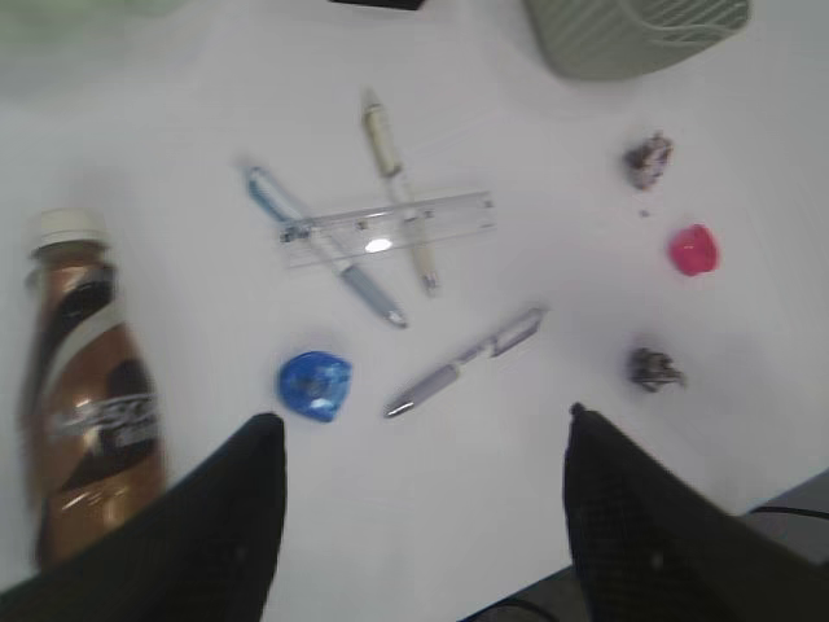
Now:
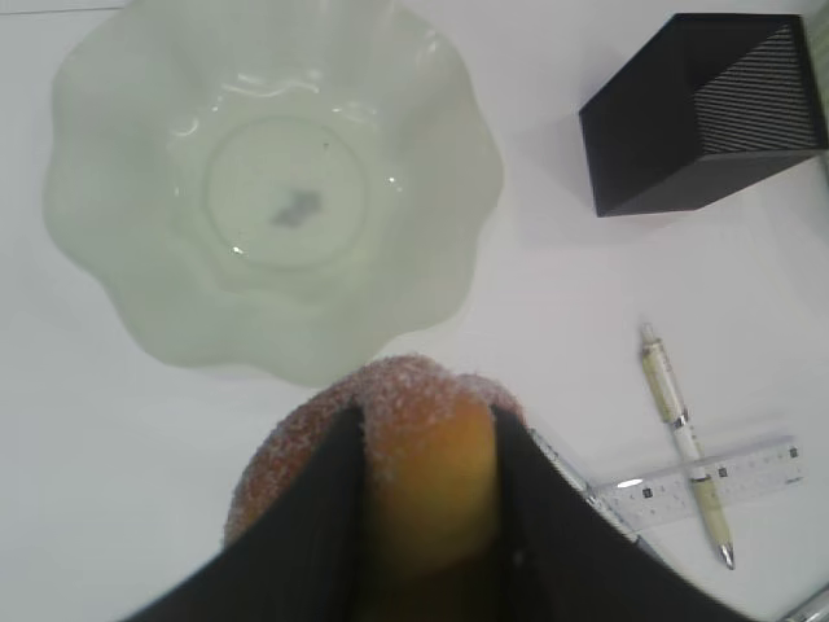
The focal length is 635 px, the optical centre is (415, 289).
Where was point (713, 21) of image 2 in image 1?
out of view
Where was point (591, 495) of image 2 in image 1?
[311, 224]
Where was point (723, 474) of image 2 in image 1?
[429, 216]
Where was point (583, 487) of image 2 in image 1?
[303, 217]
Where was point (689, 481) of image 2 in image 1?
[400, 219]
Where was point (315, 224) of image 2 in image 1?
out of view
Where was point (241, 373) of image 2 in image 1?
out of view
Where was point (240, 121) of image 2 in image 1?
out of view
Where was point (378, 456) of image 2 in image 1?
moved
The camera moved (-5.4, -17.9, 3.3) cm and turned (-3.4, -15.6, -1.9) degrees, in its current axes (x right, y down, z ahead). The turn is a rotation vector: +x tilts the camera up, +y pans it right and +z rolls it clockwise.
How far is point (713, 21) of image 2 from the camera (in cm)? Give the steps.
Same point in image 1: out of view, so can't triangulate
Estimated depth ≈ 31.1 cm
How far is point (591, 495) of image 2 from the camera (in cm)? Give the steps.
Same point in image 1: (311, 224)
Lens distortion: small
With the camera's turn undone = (311, 224) rotated by (3.4, 15.6, 1.9) degrees = (488, 185)
Parallax in y = 185 - 495 = -310 px
Pixels from centre = 185 - 289 = -104 px
Depth = (focal length * move down - pixels from centre * move ahead) / parallax = (635 * (-17.9) - (-104) * 3.3) / (-310) = (-11366.5 - (-343.2)) / (-310) = -11023.3 / (-310) = 35.6 cm
